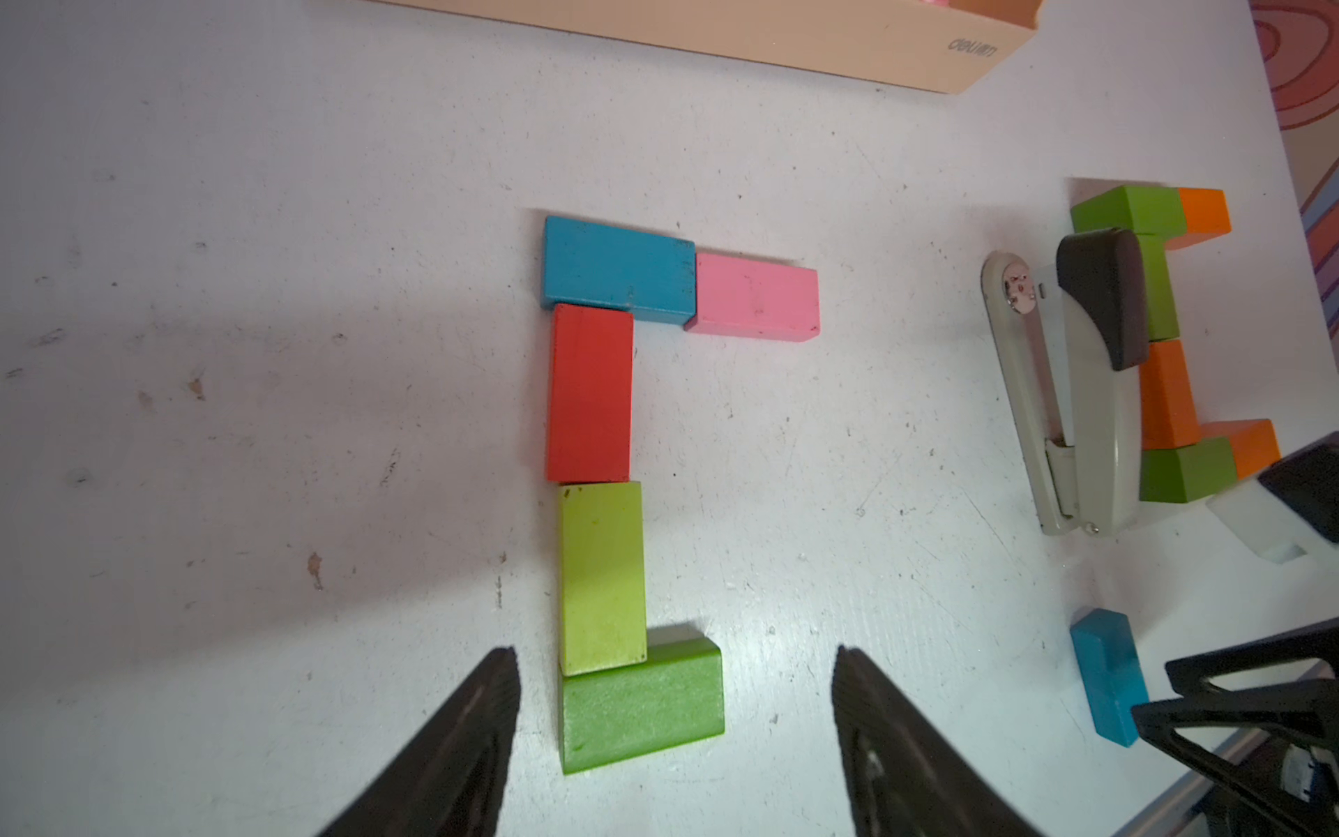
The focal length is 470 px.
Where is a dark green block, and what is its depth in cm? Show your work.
Position in the image: (641, 709)
Edge pixels: (560, 718), (722, 675)
Span in pixels = sqrt((722 - 560)^2 + (718 - 675)^2) = 168 px
Actual span: about 5.9 cm
Distance = focal length * actual span / span in pixels = 470 * 5.9 / 168 = 16.5 cm
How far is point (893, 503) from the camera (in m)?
0.227
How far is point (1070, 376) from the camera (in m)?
0.238
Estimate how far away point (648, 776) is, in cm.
17.6
